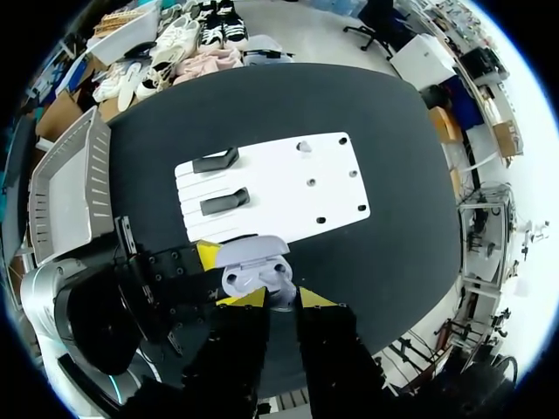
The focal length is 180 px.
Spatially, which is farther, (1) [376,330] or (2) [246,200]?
(1) [376,330]

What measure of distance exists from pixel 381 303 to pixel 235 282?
0.352m

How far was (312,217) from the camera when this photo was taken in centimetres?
28.2

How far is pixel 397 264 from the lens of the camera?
1.078ft

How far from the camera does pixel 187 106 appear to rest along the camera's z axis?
0.821 feet

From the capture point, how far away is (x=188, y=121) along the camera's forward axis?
252 millimetres

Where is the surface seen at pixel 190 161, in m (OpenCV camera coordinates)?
(-0.141, -0.088, 0.247)

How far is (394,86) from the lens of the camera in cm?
33.9

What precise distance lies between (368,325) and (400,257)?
0.532ft

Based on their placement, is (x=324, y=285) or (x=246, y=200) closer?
(x=246, y=200)

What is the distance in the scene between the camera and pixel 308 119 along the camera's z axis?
0.290 meters

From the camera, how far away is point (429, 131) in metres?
0.359

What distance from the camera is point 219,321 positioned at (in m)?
0.075

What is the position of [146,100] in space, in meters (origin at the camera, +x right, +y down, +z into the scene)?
(-0.273, -0.236, 0.232)

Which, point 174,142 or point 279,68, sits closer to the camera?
point 174,142

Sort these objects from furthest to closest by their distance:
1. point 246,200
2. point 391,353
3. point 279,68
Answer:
point 391,353 → point 279,68 → point 246,200

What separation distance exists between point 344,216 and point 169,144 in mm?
317

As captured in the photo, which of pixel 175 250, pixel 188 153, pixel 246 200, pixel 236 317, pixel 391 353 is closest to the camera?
pixel 236 317

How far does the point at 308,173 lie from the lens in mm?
280

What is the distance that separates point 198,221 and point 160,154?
0.455 ft

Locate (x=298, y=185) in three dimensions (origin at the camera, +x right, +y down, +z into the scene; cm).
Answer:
(2.3, -5.1, 27.7)

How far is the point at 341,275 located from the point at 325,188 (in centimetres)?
15.1

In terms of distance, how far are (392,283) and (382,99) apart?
42.2 centimetres
